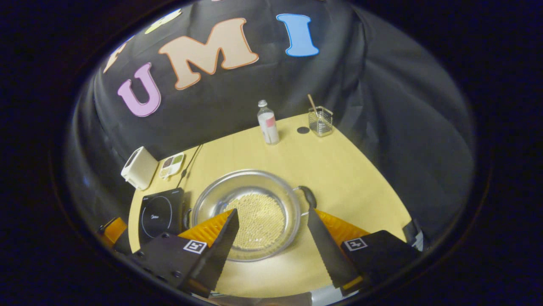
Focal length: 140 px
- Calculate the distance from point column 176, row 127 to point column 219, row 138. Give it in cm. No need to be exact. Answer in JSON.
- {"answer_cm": 24}
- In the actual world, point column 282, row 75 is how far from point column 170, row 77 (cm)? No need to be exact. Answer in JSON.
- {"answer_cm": 47}
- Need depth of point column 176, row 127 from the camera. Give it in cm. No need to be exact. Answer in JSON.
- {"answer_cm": 53}
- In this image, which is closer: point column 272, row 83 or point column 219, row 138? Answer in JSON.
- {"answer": "point column 272, row 83"}
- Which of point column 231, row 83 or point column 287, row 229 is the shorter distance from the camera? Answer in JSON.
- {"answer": "point column 287, row 229"}
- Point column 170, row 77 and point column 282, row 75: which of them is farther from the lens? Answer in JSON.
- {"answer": "point column 282, row 75"}
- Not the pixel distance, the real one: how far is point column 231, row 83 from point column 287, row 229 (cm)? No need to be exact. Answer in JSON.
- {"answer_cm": 60}
